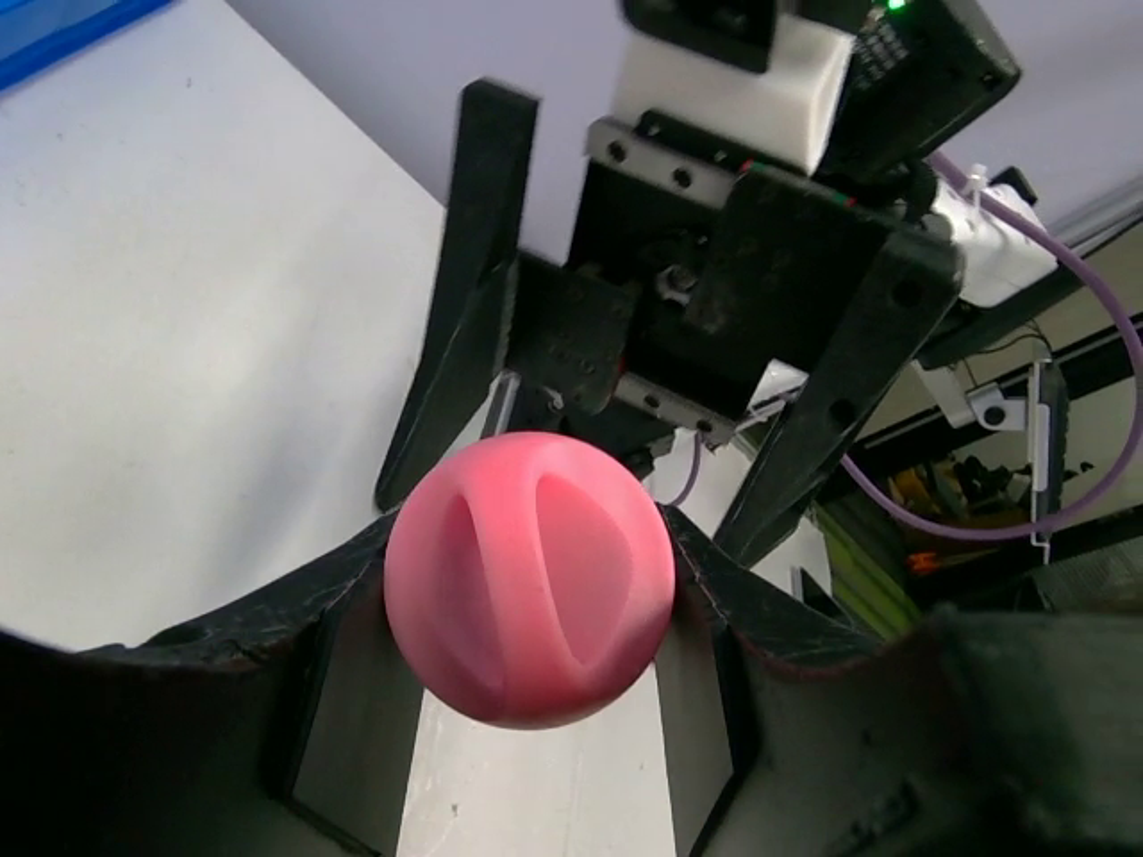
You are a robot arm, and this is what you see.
Prompt: Check whether the width of the cap is under 4.1 inches. Write 1 for yes and 0 for no.
Response: 1

Prompt: What's the depth of the cap in this frame (inches)? Round it. Use a full sentence.
Response: Measured from the camera, the cap is 4 inches away.

